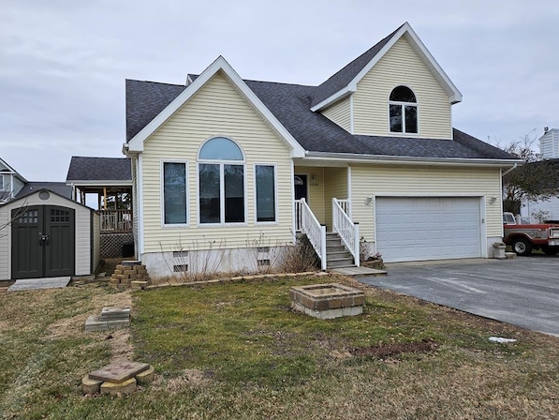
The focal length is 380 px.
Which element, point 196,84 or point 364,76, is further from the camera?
point 364,76

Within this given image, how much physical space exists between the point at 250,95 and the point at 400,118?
6.46 metres

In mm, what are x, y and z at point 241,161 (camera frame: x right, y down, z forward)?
(-1100, -1381, 10797)

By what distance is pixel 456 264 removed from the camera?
12.5 metres

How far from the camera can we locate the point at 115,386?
341cm

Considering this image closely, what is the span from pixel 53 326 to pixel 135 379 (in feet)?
10.1

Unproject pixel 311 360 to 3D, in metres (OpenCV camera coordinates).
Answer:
(0.35, 1.67, 4.23)

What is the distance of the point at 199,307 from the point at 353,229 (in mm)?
5877

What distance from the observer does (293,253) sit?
11.2 m

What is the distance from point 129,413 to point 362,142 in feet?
37.9

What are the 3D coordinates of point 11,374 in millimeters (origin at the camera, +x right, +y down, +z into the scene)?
(-2823, 1731, 3954)

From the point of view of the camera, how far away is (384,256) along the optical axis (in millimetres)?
13069

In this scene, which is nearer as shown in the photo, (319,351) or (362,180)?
(319,351)

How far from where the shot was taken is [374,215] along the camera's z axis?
12797 millimetres

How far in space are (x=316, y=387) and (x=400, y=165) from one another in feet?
35.1

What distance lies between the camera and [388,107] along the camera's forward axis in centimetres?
1406

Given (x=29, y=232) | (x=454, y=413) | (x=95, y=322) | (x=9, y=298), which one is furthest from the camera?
(x=29, y=232)

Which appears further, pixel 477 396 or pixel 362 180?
pixel 362 180

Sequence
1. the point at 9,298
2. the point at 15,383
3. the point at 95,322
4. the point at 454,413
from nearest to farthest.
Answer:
the point at 454,413
the point at 15,383
the point at 95,322
the point at 9,298

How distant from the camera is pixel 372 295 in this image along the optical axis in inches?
301

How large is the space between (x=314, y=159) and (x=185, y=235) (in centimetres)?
451

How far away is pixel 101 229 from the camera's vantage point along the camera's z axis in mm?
17962

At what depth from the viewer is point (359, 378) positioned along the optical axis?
3768 millimetres
